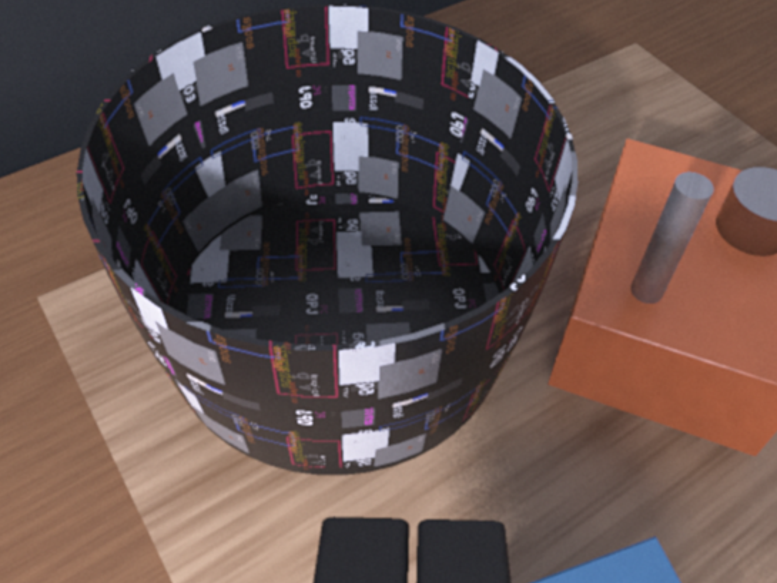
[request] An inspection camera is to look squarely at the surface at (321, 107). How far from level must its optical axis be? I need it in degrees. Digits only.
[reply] 6
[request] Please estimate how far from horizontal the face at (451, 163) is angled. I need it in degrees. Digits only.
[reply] 83
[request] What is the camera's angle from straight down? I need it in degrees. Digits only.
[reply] 37
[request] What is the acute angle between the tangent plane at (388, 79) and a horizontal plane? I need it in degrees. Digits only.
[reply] 85
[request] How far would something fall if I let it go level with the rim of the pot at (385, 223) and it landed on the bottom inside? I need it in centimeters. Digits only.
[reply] 9.4
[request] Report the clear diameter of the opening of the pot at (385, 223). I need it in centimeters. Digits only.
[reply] 15.6
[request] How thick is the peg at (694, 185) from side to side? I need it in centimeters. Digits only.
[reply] 1.2
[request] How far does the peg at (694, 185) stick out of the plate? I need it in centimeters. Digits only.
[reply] 5.5
